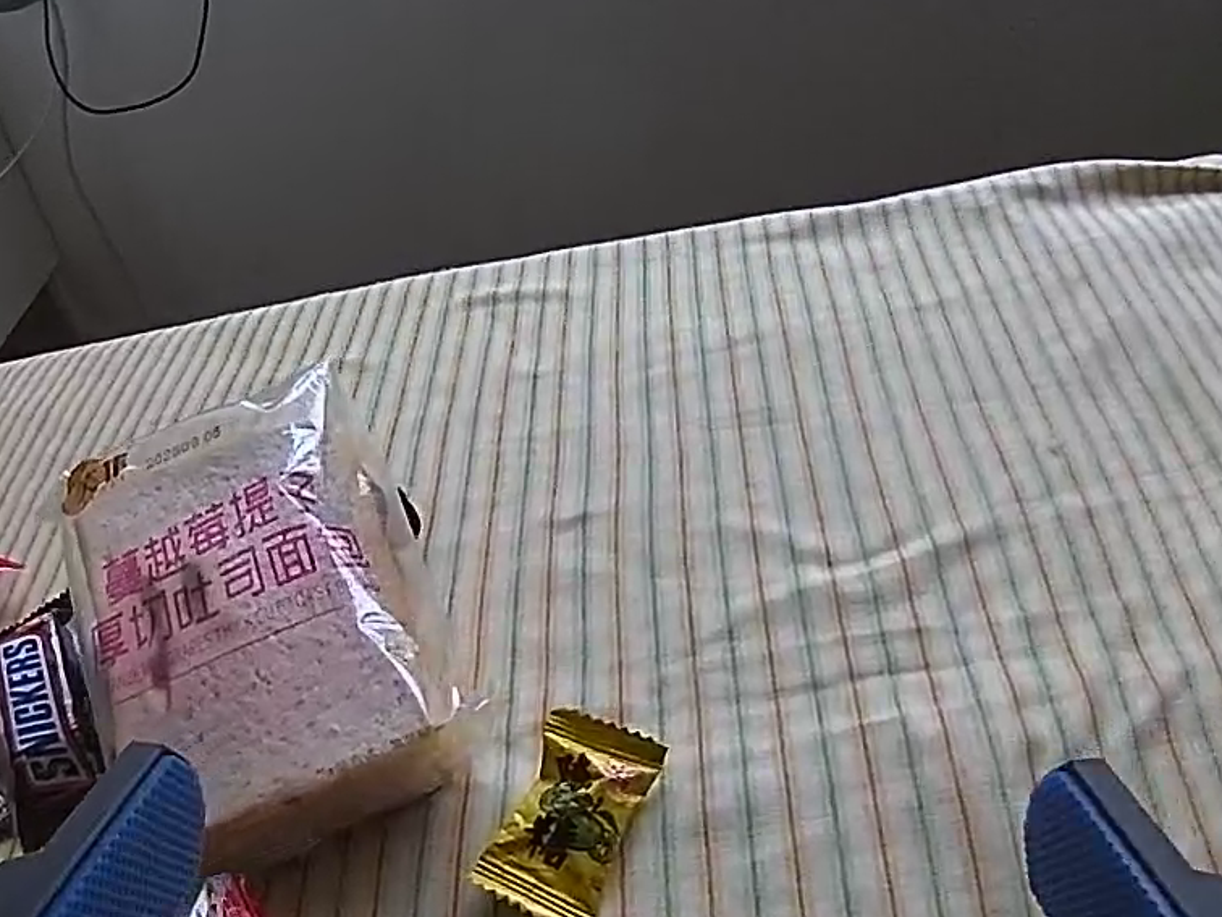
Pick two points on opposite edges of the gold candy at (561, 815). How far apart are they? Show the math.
Real size ≈ 2.4 cm
Endpoints: (523, 797), (621, 844)
Size in the image = √((621 - 523)² + (844 - 797)²) = 109 px
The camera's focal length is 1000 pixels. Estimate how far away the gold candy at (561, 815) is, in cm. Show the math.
Depth = focal length × real size / size in the image = 1000 × 2.4 / 109 = 22.0 cm
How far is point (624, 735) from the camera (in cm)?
21.5
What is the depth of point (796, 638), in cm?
24.1
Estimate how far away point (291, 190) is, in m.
0.765
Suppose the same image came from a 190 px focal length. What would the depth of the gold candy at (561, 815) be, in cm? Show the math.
Depth = focal length × real size / size in the image = 190 × 2.4 / 109 = 4.2 cm
